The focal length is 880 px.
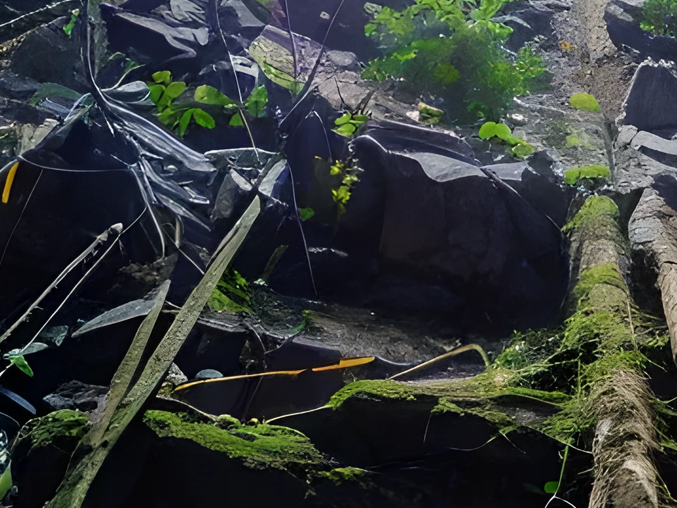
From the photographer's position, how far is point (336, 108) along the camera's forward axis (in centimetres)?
610

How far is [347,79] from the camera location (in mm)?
7165

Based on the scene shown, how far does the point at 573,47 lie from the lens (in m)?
9.44

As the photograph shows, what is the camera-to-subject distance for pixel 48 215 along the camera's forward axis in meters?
4.92

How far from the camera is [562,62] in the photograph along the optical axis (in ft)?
29.8

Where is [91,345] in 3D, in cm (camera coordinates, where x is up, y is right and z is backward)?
(-41, -103, -429)

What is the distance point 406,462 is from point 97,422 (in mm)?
984

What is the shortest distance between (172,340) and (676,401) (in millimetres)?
1931

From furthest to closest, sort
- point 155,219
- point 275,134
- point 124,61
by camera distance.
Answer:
1. point 124,61
2. point 275,134
3. point 155,219

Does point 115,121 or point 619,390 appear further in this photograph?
point 115,121

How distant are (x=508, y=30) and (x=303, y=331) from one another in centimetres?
366

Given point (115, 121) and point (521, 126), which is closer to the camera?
point (115, 121)

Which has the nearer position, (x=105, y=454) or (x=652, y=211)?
(x=105, y=454)

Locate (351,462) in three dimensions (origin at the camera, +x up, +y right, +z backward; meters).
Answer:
(-0.71, 0.06, -3.07)

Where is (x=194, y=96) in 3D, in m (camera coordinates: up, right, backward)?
(0.99, -0.84, -6.05)

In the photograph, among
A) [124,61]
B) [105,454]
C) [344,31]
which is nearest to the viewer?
[105,454]

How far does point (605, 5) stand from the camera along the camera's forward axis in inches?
403

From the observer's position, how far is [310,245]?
5104mm

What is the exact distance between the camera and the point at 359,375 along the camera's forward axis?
3.83m

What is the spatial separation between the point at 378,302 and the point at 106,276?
51.7 inches

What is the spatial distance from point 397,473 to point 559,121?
5.01m

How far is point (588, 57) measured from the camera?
9202mm

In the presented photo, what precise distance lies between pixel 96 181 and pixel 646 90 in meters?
4.77
